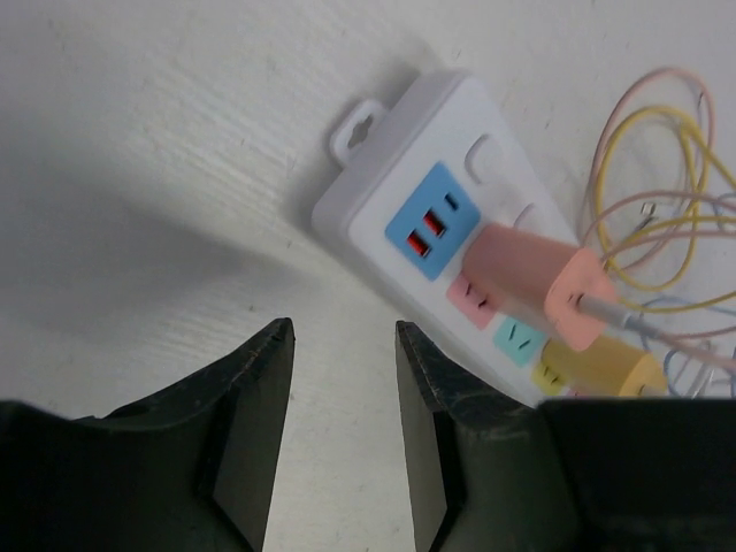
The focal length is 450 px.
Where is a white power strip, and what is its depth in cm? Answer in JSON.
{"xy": [438, 169], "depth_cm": 16.6}
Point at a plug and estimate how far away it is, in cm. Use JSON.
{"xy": [535, 276], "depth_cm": 15.9}
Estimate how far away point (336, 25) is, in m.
0.163
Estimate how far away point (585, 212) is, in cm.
26.4
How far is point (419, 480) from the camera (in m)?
0.091
